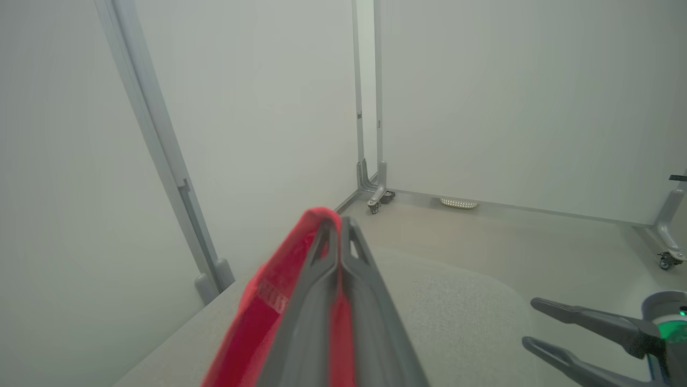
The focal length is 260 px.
Input: Which has the larger depth value, the surface at x=205, y=332 or the surface at x=570, y=128? Use a full sentence.
Output: Comparing how far the surface at x=205, y=332 and the surface at x=570, y=128 are from the camera, the farther is the surface at x=570, y=128.
Input: Checking: how far is the surface at x=407, y=279 from my camera right now? Answer in centimeters. Use a full sentence.
Output: From the viewpoint of this photo, the surface at x=407, y=279 is 49.1 cm away.
Input: If you stretched a string from the surface at x=205, y=332 straight to the surface at x=407, y=279, how long would it be? Answer in centimeters. Use a full sentence.
Output: Measured in 3D, the distance from the surface at x=205, y=332 to the surface at x=407, y=279 is 34.7 cm.
Input: What's the depth of the surface at x=552, y=20 in this frame? Answer in centimeters. Use a full sentence.
Output: The distance between the camera and the surface at x=552, y=20 comes out to 59.6 cm.
Input: Which of the surface at x=361, y=31 and the surface at x=432, y=307 is at the front, depth-wise? Use a full sentence.
Output: Of the surface at x=361, y=31 and the surface at x=432, y=307, the lower depth value goes to the surface at x=432, y=307.
Input: distance camera the surface at x=465, y=373
Answer in centimeters. Use a full sentence.
Output: The camera is separated from the surface at x=465, y=373 by 34.1 cm.
